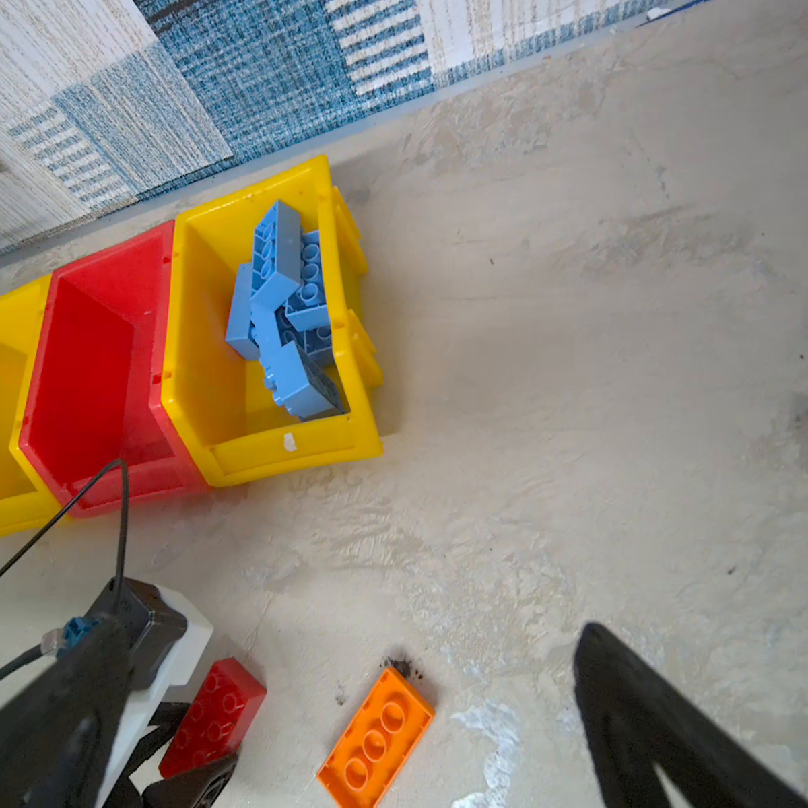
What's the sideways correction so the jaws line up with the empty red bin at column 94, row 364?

Estimate: 8.5 inches left.

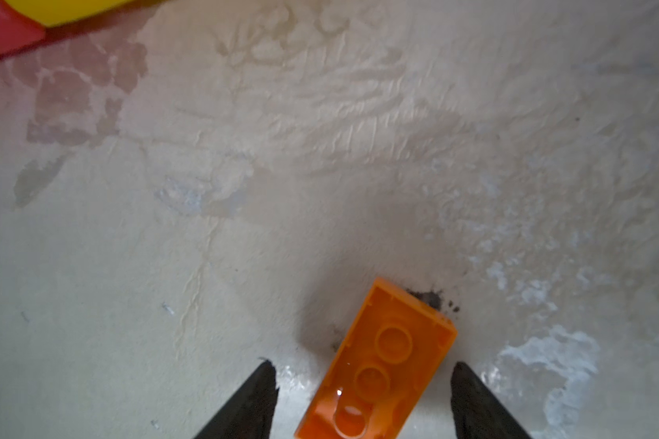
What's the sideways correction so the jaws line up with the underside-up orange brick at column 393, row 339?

Estimate: 0.4 inches right.

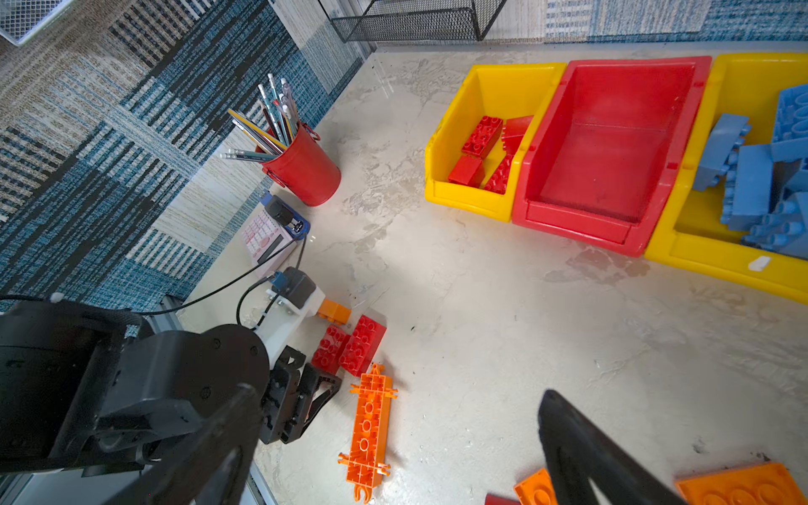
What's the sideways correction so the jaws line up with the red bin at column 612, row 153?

Estimate: 10.0 inches right.

